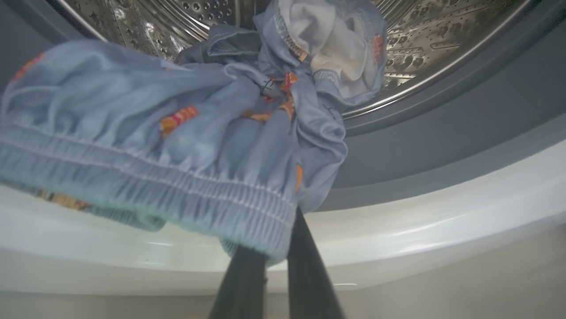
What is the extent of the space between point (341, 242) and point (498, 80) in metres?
0.164

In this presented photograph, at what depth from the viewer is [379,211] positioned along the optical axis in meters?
0.176

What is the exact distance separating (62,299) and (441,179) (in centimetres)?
45.8

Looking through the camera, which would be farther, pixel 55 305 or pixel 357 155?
pixel 55 305

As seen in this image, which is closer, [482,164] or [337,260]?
[482,164]

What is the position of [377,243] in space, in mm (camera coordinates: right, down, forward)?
(88, 67, 198)

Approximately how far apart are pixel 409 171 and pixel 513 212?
11.3 centimetres

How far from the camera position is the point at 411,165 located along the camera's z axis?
0.133 metres

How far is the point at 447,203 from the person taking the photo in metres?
0.167

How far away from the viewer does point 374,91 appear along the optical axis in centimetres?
16.6

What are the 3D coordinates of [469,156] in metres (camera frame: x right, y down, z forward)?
(0.108, -0.008, 0.122)

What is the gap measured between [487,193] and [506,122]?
67 mm

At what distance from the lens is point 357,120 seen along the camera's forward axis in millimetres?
169

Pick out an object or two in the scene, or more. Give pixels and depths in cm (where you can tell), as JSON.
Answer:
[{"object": "steel drum", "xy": [419, 40]}, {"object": "blue garment", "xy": [176, 146]}, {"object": "grey gasket", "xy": [442, 133], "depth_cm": 13.6}]

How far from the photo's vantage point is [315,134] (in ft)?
0.455

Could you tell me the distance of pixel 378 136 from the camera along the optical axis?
0.502ft

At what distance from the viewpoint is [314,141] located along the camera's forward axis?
14.0 centimetres

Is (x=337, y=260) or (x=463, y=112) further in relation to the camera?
(x=337, y=260)
